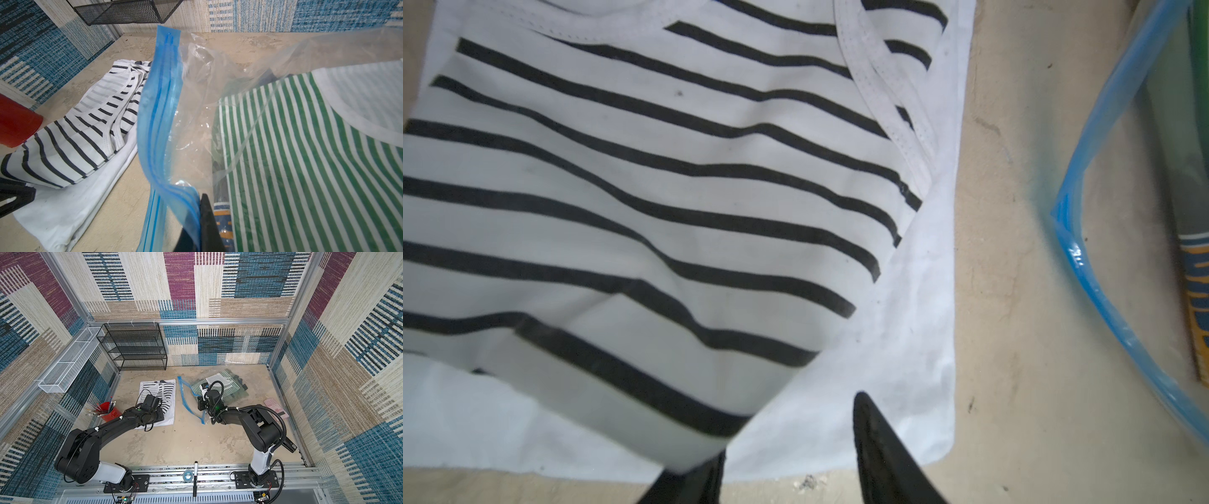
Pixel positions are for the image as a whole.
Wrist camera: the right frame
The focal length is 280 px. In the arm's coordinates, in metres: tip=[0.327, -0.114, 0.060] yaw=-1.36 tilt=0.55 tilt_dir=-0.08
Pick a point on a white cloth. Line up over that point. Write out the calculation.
White cloth: at (904, 349)
Spot straight below the gripper: (777, 359)
Gap right in the picture ≈ 0.061 m
Gap up in the picture ≈ 0.004 m
Picture right, in the arm's axes = (cos(yaw), sin(yaw)) = (cos(-1.36), sin(-1.36)) = (0.209, -0.978)
Picture up, in the arm's axes = (-sin(yaw), cos(yaw)) = (0.978, 0.209)
Move = gap right × picture right + gap up × picture up = 0.061 × (0.209, -0.978) + 0.004 × (0.978, 0.209) = (0.017, -0.059) m
New position = tip + move = (0.327, -0.114) + (0.017, -0.059) = (0.344, -0.173) m
Length of the move = √(0.017² + (-0.059)²) = 0.061 m
Lined up before the move (within 0.02 m)? 0.061 ≥ 0.02, so no
